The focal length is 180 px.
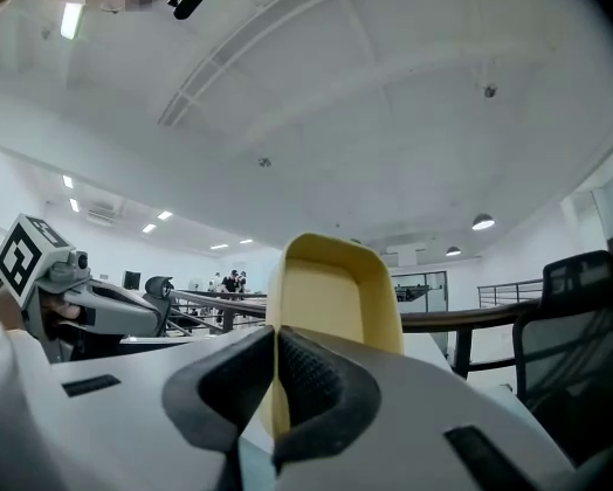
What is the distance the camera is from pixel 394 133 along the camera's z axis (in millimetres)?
2517

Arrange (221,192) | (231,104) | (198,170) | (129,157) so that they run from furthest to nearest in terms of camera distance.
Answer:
1. (221,192)
2. (198,170)
3. (231,104)
4. (129,157)

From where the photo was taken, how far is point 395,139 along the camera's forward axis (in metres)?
2.617

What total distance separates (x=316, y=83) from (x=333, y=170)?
5.510ft

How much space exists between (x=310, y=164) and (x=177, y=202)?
242.0 centimetres

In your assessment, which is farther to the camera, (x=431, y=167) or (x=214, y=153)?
(x=431, y=167)

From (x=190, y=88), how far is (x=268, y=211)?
8.551ft

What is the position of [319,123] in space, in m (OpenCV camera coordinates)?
(0.252, -1.867, 2.383)

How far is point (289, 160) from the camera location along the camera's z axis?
306.8cm

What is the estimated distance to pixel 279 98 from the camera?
6.440 ft

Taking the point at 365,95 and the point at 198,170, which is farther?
the point at 198,170

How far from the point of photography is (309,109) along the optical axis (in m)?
2.158

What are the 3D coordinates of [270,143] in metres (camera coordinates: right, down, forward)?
(-0.566, -1.732, 2.661)

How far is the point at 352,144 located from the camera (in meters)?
2.762

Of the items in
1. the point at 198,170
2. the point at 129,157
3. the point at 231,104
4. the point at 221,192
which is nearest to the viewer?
the point at 129,157

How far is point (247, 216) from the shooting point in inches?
125.33

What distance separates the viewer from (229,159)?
2.807m

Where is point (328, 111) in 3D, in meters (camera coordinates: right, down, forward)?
(0.368, -1.942, 2.204)

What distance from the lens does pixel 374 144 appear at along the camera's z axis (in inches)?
107.77

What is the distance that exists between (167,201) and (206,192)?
0.654 m

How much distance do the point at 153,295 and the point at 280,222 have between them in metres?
3.187

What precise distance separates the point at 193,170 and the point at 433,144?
4.103 meters

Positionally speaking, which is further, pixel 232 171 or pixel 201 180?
pixel 232 171
